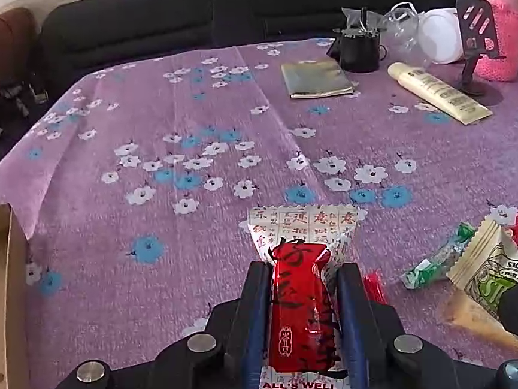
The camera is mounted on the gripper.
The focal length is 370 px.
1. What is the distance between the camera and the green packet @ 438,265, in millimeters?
Relative to the camera, the green packet @ 438,265 sits at a depth of 209 mm.
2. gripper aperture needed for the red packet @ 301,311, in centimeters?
The estimated width of the red packet @ 301,311 is 1.8 cm.
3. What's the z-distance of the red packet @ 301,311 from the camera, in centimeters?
The distance from the camera to the red packet @ 301,311 is 10.2 cm.
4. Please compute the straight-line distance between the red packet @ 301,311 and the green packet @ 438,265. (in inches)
Taking depth into account, the red packet @ 301,311 and the green packet @ 438,265 are 5.4 in apart.
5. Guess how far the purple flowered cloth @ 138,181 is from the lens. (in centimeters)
Seen from the camera, the purple flowered cloth @ 138,181 lies at a depth of 31.8 cm.
